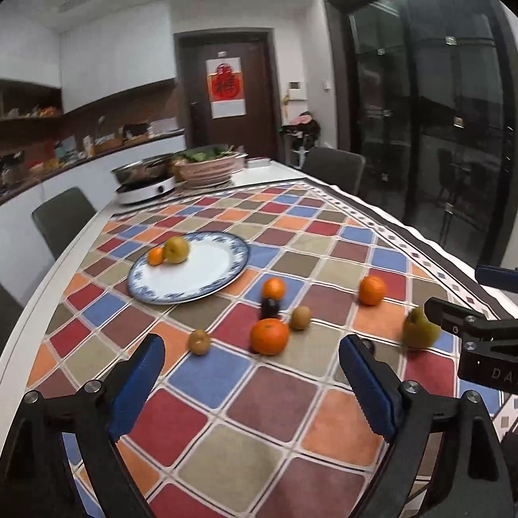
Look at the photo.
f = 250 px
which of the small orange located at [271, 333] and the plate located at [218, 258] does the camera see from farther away plate
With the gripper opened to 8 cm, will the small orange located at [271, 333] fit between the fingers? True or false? True
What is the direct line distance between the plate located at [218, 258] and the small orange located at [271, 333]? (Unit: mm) 220
